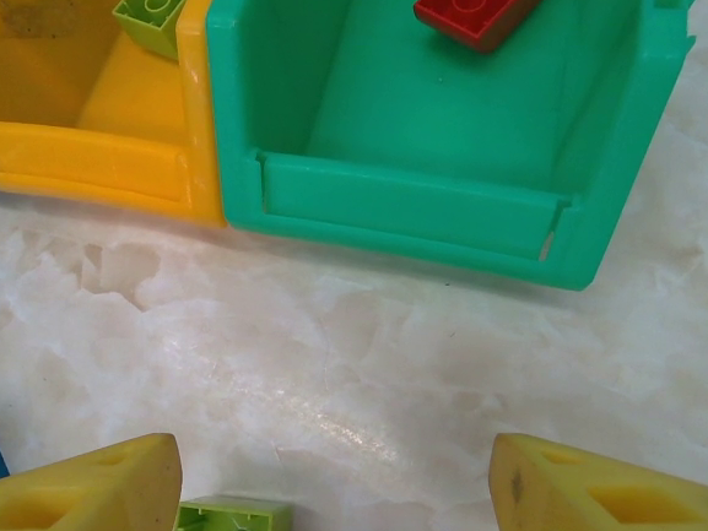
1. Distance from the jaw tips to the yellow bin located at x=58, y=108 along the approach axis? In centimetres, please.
16.8 cm
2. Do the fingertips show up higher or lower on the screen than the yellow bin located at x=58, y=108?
Lower
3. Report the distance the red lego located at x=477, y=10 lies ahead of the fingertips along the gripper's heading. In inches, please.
5.7 in
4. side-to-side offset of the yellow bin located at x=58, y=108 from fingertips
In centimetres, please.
Left: 12.8 cm
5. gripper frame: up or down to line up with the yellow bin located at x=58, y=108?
Up
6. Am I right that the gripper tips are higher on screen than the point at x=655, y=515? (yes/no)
Yes
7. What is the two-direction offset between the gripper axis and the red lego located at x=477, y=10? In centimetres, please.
Right: 5.7 cm and up: 8.5 cm
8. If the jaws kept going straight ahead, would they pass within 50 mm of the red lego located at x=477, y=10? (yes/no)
No
